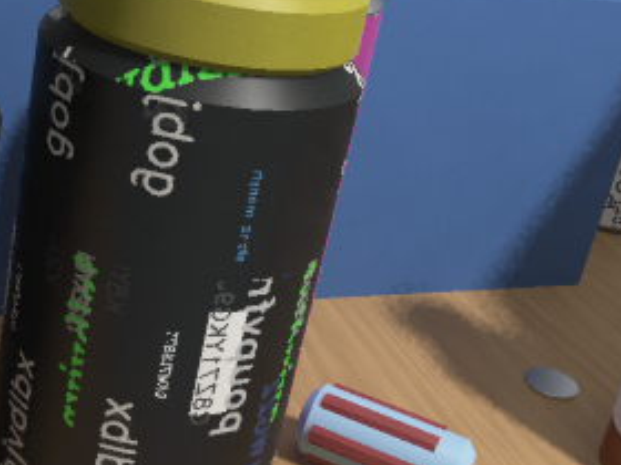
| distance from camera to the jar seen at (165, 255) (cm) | 23.0 |
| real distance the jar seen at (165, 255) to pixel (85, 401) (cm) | 3.9 |
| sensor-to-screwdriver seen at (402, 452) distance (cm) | 32.8 |
